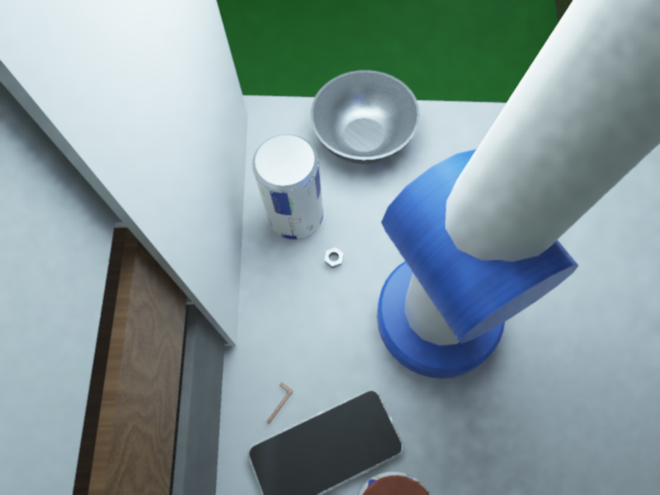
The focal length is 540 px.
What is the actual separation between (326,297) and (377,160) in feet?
0.555

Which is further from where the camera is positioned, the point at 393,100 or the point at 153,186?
the point at 393,100

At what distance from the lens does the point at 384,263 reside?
612 mm

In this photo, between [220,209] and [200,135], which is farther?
[220,209]

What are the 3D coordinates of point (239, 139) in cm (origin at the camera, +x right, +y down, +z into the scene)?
(-10.7, -12.8, 63.8)

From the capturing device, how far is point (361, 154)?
667 millimetres

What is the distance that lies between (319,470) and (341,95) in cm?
44.0

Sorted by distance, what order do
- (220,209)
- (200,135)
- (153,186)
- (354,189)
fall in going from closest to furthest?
(153,186)
(200,135)
(220,209)
(354,189)

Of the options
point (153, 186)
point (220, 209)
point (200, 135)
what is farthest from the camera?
point (220, 209)

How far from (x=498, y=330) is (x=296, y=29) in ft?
4.649

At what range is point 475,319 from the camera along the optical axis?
358mm

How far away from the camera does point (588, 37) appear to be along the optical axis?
23.5cm

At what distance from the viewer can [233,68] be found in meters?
0.617

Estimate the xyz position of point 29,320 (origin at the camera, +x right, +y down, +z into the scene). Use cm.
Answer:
(-12.3, 3.0, 22.0)

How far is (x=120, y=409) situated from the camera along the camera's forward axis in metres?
0.305

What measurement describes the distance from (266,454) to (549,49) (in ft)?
1.425

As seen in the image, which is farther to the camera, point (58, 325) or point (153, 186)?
point (153, 186)

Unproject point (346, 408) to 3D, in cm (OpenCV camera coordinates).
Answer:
(1.7, 16.3, 54.1)

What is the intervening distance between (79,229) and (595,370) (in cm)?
51.2

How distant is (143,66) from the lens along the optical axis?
12.92 inches

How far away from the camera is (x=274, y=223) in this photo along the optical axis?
0.601 metres

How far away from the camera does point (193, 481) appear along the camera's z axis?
0.443 meters

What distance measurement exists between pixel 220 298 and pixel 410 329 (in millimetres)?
192
